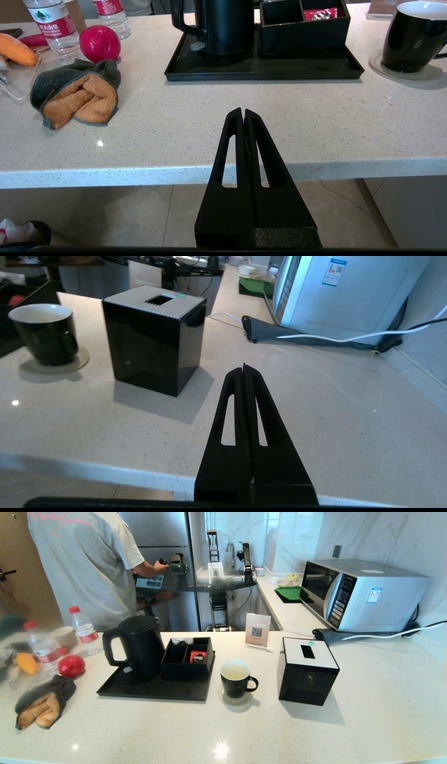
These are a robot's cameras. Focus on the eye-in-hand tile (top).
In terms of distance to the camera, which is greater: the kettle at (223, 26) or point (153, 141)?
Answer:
That's the kettle at (223, 26).
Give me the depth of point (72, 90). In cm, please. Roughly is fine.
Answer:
41 centimeters from the camera.
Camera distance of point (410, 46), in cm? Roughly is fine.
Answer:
Close to 39 centimeters.
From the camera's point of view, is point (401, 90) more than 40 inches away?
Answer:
No
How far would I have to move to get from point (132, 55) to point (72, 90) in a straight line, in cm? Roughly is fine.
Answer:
Just about 19 centimeters.
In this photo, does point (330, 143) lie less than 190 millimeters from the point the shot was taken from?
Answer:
No
